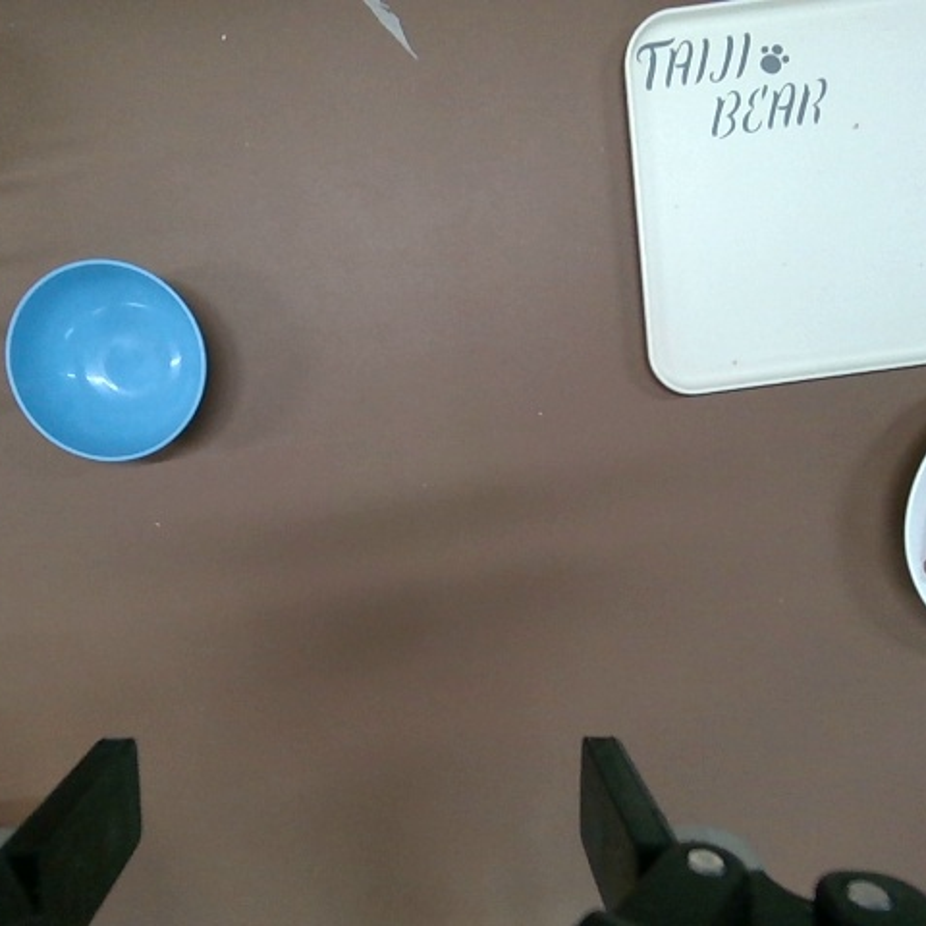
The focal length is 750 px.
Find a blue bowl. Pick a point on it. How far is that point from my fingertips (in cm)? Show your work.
Where the fingertips would meet: pixel (362, 754), depth: about 16.4 cm
Blue bowl: pixel (105, 352), depth: about 53.5 cm
Forward = object depth - fingertip depth = 53.5 - 16.4 = 37.1 cm
Right of the fingertips: about -20.8 cm
Down from the fingertips: about -14.8 cm
Distance = sqrt(forward^2 + right^2 + down^2) = sqrt(37.1^2 + (-20.8)^2 + (-14.8)^2) = 45.0 cm
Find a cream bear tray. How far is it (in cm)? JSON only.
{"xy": [824, 149], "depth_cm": 52.8}
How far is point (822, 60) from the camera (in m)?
0.518
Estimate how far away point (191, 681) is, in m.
0.590
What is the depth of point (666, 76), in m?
0.520
